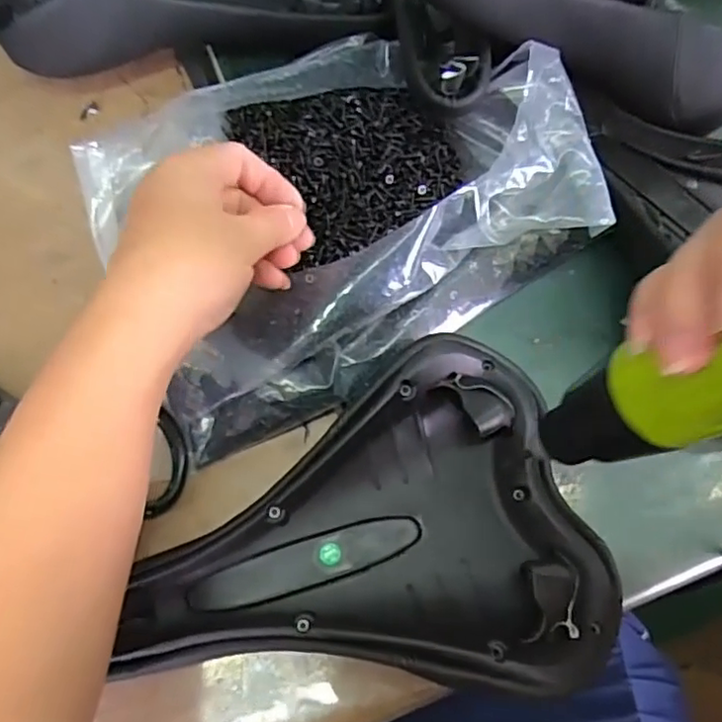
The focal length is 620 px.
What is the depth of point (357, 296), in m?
0.330
